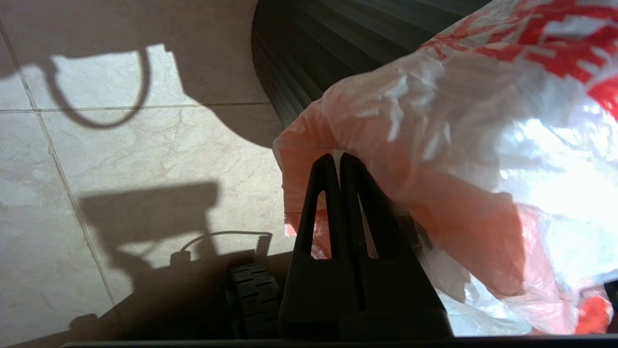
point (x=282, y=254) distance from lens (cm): 55.9
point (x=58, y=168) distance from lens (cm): 30.8
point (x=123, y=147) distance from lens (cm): 32.2
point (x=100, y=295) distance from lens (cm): 44.0
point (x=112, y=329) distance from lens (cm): 49.7
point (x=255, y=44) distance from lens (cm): 30.3
